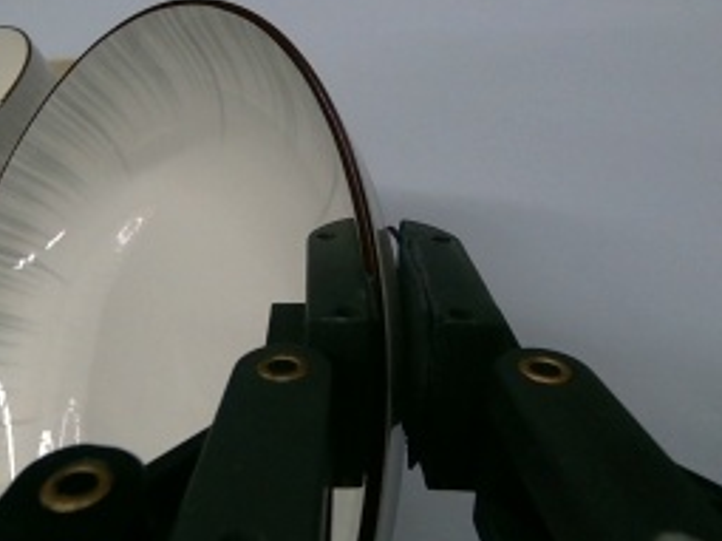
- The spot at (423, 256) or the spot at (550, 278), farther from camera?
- the spot at (550, 278)
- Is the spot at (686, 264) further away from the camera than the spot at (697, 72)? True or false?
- false
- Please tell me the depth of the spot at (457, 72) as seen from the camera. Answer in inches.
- approximately 11.0 inches
